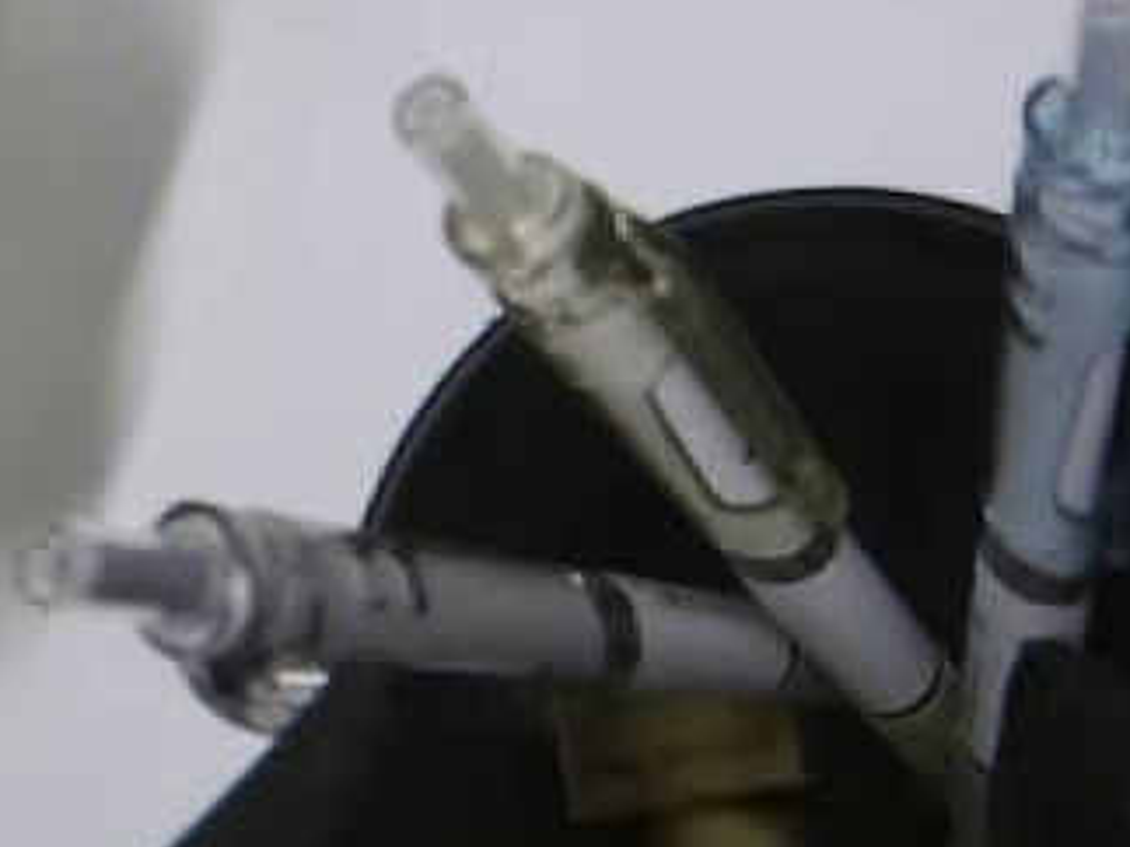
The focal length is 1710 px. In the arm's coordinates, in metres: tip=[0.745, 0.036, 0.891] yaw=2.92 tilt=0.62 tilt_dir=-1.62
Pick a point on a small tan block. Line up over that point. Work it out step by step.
Small tan block: pixel (704, 827)
Where the gripper would land: (778, 776)
Gap right in the picture: about -0.007 m
Gap up in the picture: about -0.005 m
Picture right, in the arm's axes = (cos(yaw), sin(yaw)) = (cos(2.92), sin(2.92)) = (-0.976, 0.220)
Picture up, in the arm's axes = (-sin(yaw), cos(yaw)) = (-0.220, -0.976)
Move = gap right * picture right + gap up * picture up = -0.007 * (-0.976, 0.220) + (-0.005) * (-0.220, -0.976) = (0.008, 0.003) m
Target = tip + move = (0.745, 0.036) + (0.008, 0.003) = (0.753, 0.039) m
Distance to move = sqrt(0.008^2 + 0.003^2) = 0.009 m
Lined up to begin with (within 0.02 m)? 0.009 < 0.02, so yes
